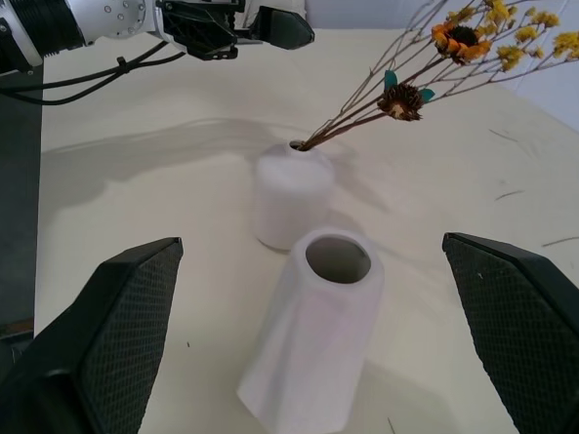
Question: More than 12 cm between the camera and the point at (362, 338)?
Answer: yes

Question: For this image, determine the depth of the point at (351, 235). Reply in plain English.
Answer: Depth: 20.0 cm.

Question: From this vantage point, how far off is the point at (186, 148)? Reply in plain English.
Answer: I'd say 44.6 cm.

